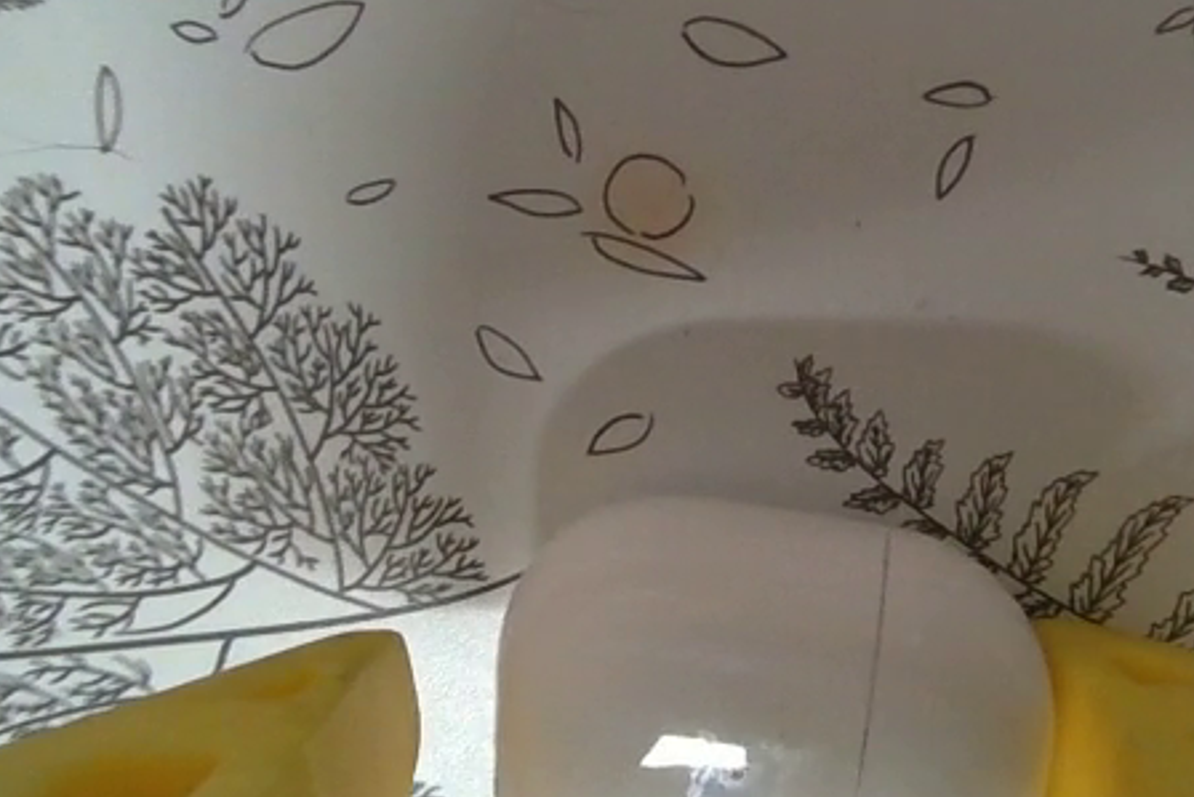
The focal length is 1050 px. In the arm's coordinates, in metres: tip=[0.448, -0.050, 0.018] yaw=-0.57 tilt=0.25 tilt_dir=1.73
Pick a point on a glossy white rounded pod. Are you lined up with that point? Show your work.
Glossy white rounded pod: at (776, 713)
Where the gripper would land: (711, 675)
Offset right in the picture: about 0.007 m
Offset up in the picture: about 0.007 m (measured parallel to the ground, though from here the point appears below the landing spot)
Picture right, in the arm's axes = (cos(yaw), sin(yaw)) = (cos(-0.57), sin(-0.57)) = (0.842, -0.540)
Picture up, in the arm's axes = (-sin(yaw), cos(yaw)) = (0.540, 0.842)
Move = offset right * picture right + offset up * picture up = 0.007 * (0.842, -0.540) + 0.007 * (0.540, 0.842) = (0.010, 0.002) m
New position = tip + move = (0.448, -0.050) + (0.010, 0.002) = (0.458, -0.048) m
Length of the move = sqrt(0.010^2 + 0.002^2) = 0.010 m
Lined up (within 0.02 m)? 0.010 < 0.02, so yes
